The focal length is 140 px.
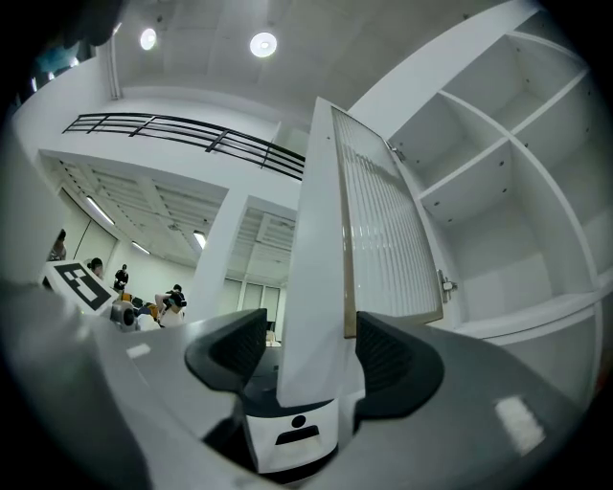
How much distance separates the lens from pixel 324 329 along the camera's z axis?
97mm

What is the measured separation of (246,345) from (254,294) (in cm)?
675.9

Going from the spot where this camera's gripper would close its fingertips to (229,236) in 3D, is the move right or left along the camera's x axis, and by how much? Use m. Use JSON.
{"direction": "left", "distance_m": 0.670}

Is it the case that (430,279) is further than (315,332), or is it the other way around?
(430,279)

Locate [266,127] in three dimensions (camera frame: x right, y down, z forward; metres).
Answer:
(-0.874, -2.423, 2.545)

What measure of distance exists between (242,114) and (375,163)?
374.9 centimetres

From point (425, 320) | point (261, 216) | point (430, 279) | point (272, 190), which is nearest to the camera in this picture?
point (425, 320)

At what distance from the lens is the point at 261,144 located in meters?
2.00

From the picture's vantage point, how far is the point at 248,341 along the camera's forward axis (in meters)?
0.07

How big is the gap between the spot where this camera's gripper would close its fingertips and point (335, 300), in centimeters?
3.0

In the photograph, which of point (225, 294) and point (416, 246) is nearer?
point (416, 246)

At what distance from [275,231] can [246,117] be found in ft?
8.70

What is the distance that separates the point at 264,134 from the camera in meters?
2.46

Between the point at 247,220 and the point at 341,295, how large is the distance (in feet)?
7.20

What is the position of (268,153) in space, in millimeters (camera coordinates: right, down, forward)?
(-613, -1377, 2016)

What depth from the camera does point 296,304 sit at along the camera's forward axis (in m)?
0.10

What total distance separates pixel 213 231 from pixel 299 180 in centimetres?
145.3

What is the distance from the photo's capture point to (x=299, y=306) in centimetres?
9.6

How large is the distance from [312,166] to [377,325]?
0.18 metres

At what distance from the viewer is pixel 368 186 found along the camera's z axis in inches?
8.33

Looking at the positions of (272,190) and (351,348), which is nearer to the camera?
(351,348)

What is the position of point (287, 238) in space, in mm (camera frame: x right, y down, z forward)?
(-353, -47, 2526)

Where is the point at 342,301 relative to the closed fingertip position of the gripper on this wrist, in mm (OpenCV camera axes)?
(35, -5, 2)

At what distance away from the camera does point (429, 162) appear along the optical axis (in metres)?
0.47

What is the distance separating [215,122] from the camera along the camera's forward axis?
2.04 metres

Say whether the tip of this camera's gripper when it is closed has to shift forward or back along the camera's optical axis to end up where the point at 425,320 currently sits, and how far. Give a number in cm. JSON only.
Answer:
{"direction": "forward", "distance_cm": 4.1}

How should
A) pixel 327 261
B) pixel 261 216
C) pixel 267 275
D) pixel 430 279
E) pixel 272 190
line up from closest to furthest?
pixel 327 261 < pixel 430 279 < pixel 272 190 < pixel 261 216 < pixel 267 275
